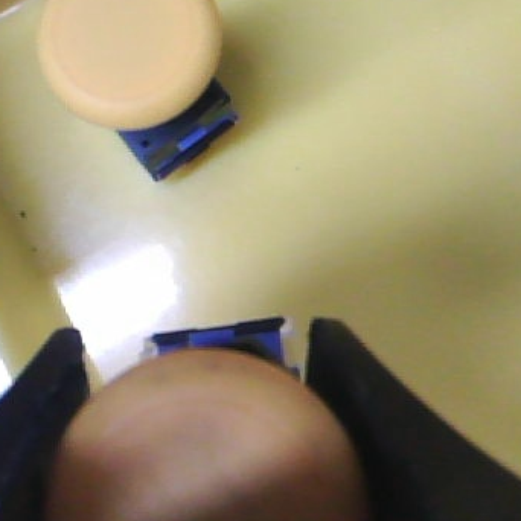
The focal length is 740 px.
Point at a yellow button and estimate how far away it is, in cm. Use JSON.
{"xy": [131, 22], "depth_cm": 15.9}
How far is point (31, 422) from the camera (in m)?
0.086
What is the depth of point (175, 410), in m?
0.088
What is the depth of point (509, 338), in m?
0.217
